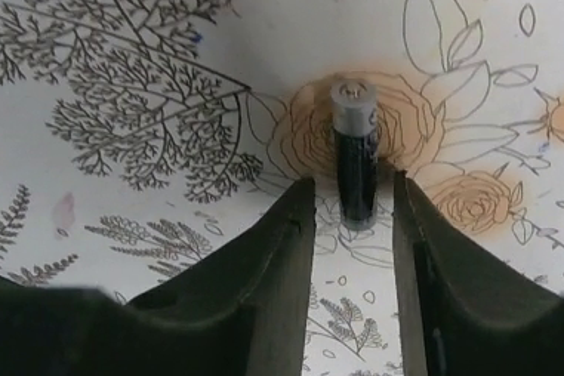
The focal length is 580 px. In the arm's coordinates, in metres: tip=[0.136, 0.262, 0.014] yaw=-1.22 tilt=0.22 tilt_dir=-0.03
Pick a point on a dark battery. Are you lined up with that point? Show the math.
Dark battery: at (354, 142)
Where the gripper would land: (353, 190)
Error right in the image ~ 0.000 m
Error up in the image ~ 0.019 m
Image right, in the arm's axes = (cos(yaw), sin(yaw)) = (cos(-1.22), sin(-1.22)) = (0.344, -0.939)
Image up, in the arm's axes = (-sin(yaw), cos(yaw)) = (0.939, 0.344)
Move = error right * image right + error up * image up = 0.000 * (0.344, -0.939) + 0.019 * (0.939, 0.344) = (0.018, 0.007) m
New position = tip + move = (0.136, 0.262) + (0.018, 0.007) = (0.154, 0.269) m
Distance to move = sqrt(0.018**2 + 0.007**2) = 0.019 m
Lined up (within 0.02 m)? 0.019 < 0.02, so yes
